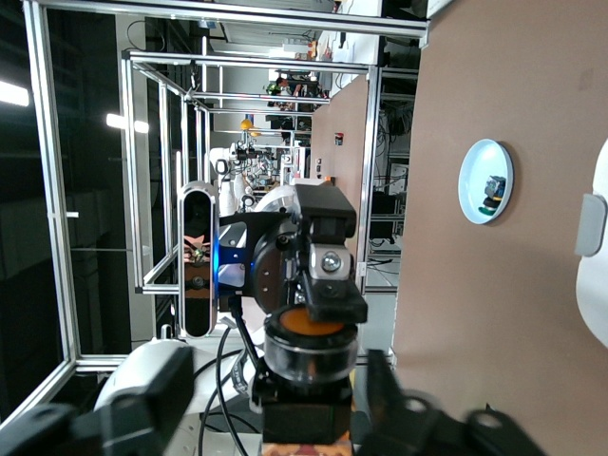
How does the arm need to move the fingertips, in the gripper frame, to reach the orange cap at (309, 327) in millimetres?
Right: 12 mm; up: 26 mm; back: 24 mm.

